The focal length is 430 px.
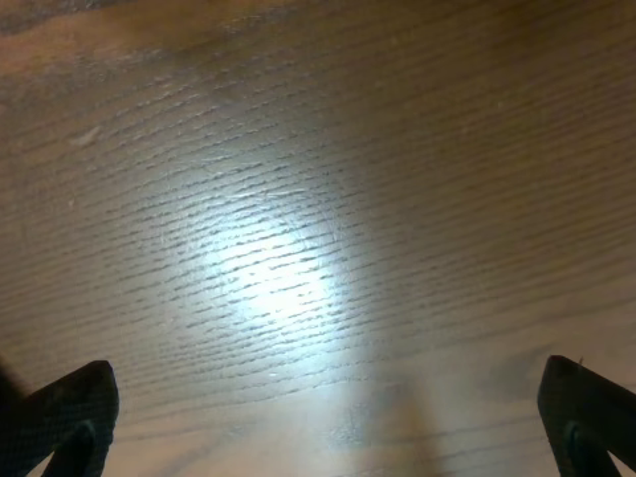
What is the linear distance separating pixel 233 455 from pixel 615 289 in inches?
8.55

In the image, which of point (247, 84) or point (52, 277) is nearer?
point (247, 84)

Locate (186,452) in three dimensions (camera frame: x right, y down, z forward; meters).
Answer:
(-0.074, 0.120, 0.241)

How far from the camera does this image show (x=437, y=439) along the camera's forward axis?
245mm

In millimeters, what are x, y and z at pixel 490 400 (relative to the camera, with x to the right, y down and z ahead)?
(94, 89, 232)

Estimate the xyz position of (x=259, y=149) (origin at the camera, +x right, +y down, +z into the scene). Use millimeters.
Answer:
(-22, -34, 162)

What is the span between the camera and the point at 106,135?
0.157 metres

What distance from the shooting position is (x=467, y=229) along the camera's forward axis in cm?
18.1

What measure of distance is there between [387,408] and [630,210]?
151 millimetres

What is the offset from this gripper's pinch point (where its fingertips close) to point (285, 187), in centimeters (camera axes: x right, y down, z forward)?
(-1.4, -5.4, 7.5)

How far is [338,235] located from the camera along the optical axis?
180 millimetres

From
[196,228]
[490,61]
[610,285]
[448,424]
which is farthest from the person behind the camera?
[448,424]

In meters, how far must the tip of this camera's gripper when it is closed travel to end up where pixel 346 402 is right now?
0.143

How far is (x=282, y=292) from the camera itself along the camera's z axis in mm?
192

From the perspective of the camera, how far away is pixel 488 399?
23.2cm

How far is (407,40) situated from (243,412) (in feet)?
0.632

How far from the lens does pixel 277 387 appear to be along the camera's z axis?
22.0cm

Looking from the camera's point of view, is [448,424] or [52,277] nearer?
[52,277]

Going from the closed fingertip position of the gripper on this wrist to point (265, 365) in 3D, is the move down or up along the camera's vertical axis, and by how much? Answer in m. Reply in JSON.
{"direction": "down", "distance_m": 0.028}

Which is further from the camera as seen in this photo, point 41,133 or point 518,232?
point 518,232

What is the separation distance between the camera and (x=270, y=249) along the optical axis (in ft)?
0.598

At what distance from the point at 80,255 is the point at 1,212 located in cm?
3.2

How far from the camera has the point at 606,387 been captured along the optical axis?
7.7 centimetres

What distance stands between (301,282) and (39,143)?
0.114m

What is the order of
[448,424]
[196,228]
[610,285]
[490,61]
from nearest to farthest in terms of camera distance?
1. [490,61]
2. [196,228]
3. [610,285]
4. [448,424]

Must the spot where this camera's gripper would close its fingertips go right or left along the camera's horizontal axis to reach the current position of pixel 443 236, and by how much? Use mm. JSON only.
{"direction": "right", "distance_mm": 52}

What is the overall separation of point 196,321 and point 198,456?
9.6 centimetres
